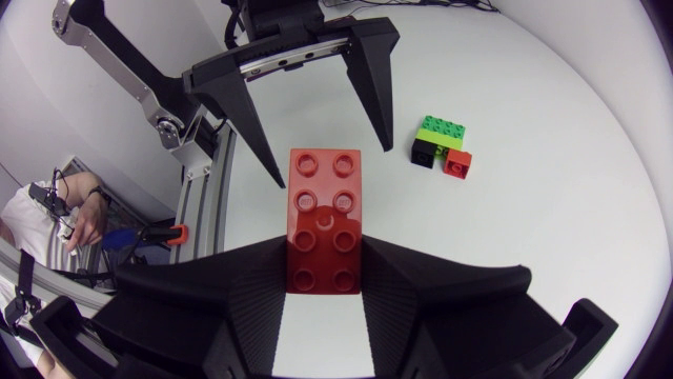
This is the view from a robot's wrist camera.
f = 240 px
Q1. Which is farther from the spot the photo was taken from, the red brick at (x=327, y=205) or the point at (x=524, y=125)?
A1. The point at (x=524, y=125).

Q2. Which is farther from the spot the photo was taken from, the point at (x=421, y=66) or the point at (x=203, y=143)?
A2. The point at (x=421, y=66).

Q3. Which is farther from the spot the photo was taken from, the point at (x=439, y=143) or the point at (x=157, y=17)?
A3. The point at (x=157, y=17).

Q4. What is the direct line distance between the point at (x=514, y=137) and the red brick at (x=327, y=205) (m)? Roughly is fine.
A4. 0.35 m.

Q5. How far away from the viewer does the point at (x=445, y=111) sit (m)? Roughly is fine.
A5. 0.35 m.

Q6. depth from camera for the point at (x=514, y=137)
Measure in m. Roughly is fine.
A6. 0.29 m.

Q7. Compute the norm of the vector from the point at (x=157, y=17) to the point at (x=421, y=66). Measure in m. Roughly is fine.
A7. 2.05 m.

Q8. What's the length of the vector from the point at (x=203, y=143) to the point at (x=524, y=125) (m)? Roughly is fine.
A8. 0.53 m.

